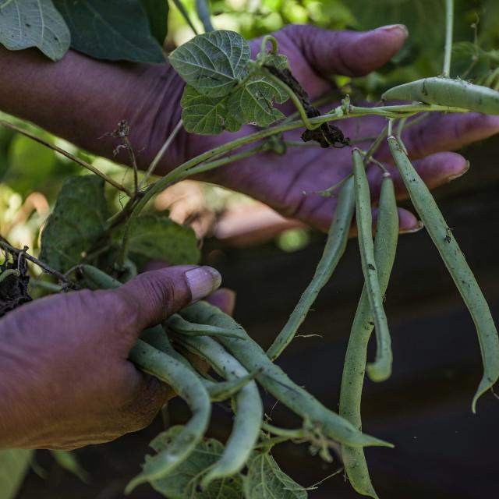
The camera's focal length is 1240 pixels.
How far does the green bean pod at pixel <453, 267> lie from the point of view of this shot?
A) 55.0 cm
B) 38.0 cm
A
